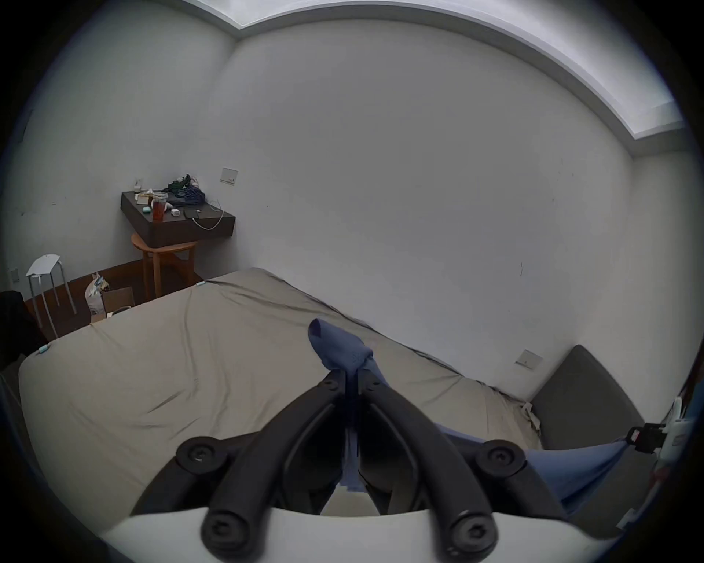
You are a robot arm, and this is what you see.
I want to know how far the point at x=409, y=353 is from the camera. Answer in mm.
=> The distance from the camera to the point at x=409, y=353 is 1009 millimeters.
is the camera less than 2000 millimeters away from the point at x=404, y=148
True or false?
=> true
Tell me if the point at x=413, y=421 is farther away than the point at x=223, y=360. True or false?
=> false
Find the depth of the point at x=414, y=131. Answer in mm.
=> The estimated depth of the point at x=414, y=131 from the camera is 771 millimeters.
From where this photo was taken, how far away is the point at x=241, y=325, in mm?
=> The depth of the point at x=241, y=325 is 742 millimeters.
need distance the point at x=404, y=148 to the point at x=413, y=421
Answer in mm.
=> Going straight from the point at x=404, y=148 to the point at x=413, y=421 covers 1022 millimeters.
